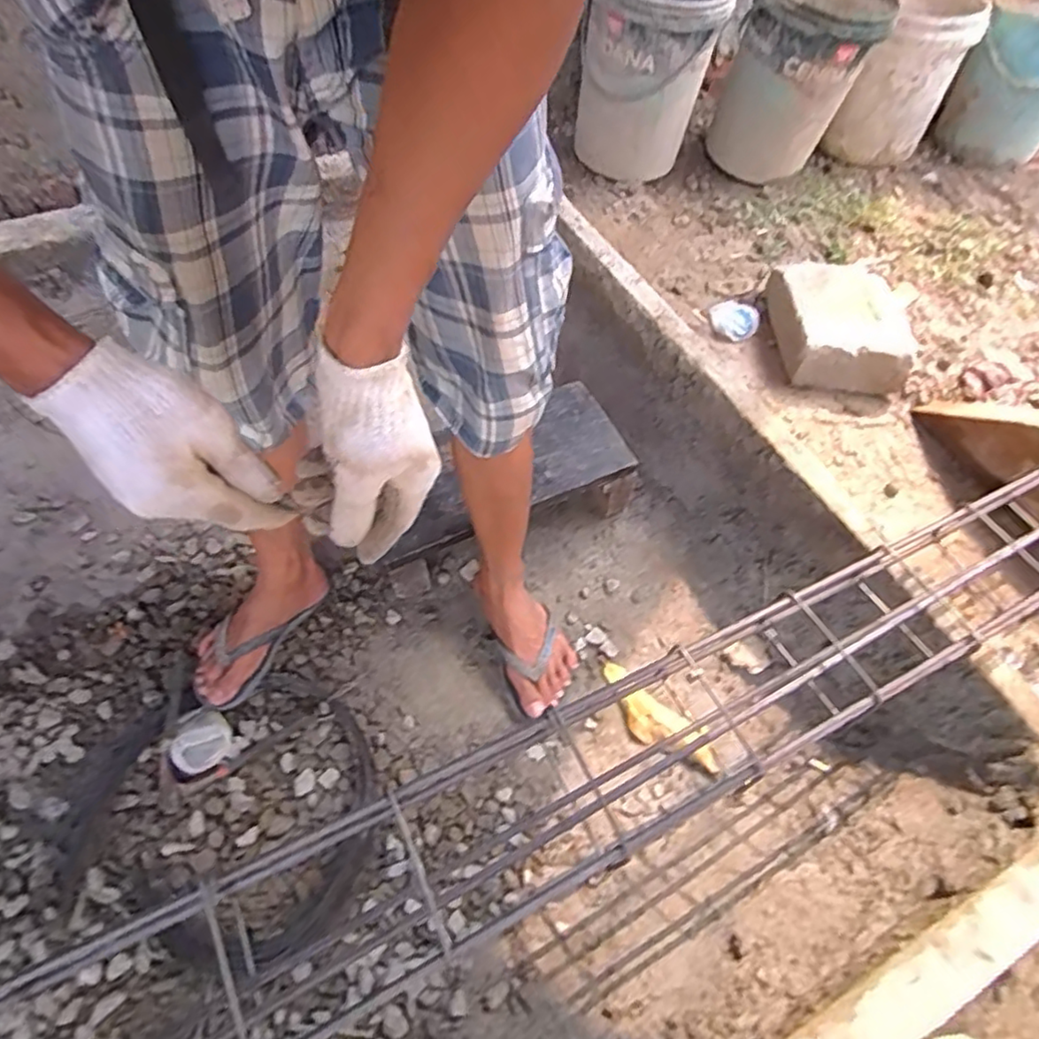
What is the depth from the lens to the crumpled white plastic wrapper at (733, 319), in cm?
125.8
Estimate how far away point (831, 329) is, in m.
1.139
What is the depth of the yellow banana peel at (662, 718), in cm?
92.6
